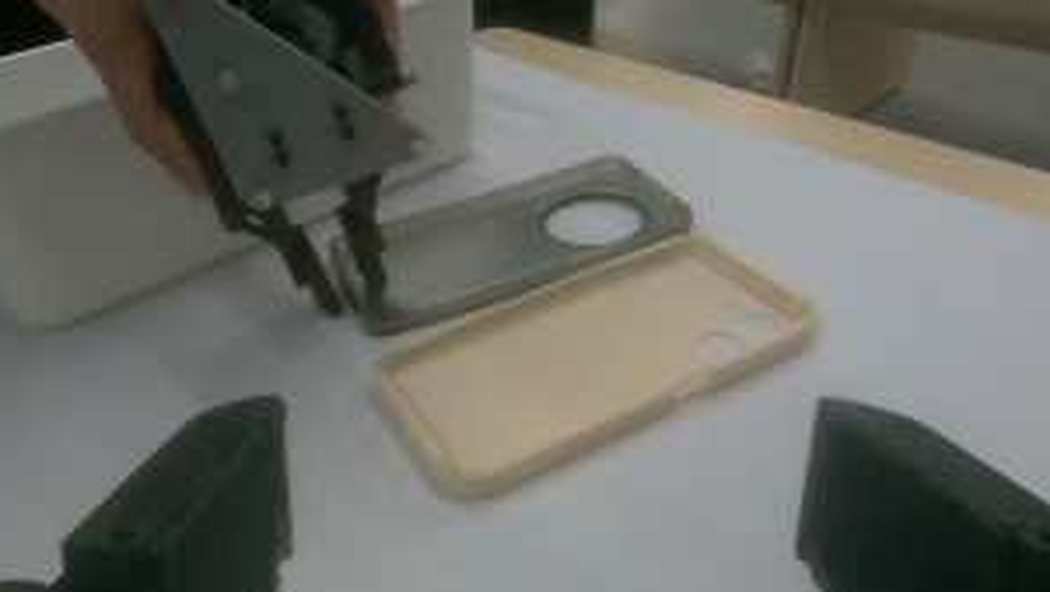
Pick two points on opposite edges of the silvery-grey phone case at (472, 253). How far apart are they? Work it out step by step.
Actual size ≈ 17.8 cm
Edge pixels: (339, 294), (671, 193)
Size in the image = √((671 - 339)² + (294 - 193)²) = 347 px
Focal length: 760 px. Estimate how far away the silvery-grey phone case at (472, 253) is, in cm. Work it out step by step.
Depth = focal length · actual size / size in the image = 760 · 17.8 / 347 = 39.0 cm
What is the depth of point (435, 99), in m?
0.410
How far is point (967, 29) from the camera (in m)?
1.452
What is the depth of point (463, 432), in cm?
28.1
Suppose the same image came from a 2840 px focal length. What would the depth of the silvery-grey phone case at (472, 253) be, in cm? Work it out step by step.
Depth = focal length · actual size / size in the image = 2840 · 17.8 / 347 = 145.7 cm
